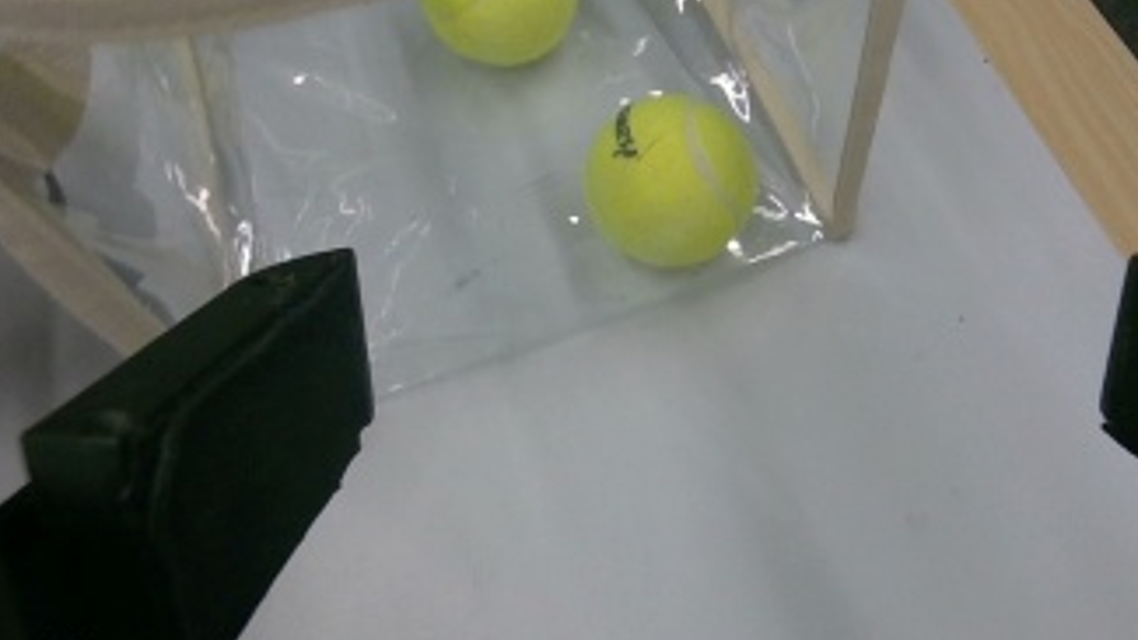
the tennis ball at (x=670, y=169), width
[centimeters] about 6.2 cm
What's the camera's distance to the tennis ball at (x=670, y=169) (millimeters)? about 273 mm
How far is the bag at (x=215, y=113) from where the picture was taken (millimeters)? about 337 mm
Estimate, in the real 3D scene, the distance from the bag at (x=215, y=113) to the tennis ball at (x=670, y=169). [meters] about 0.215 m
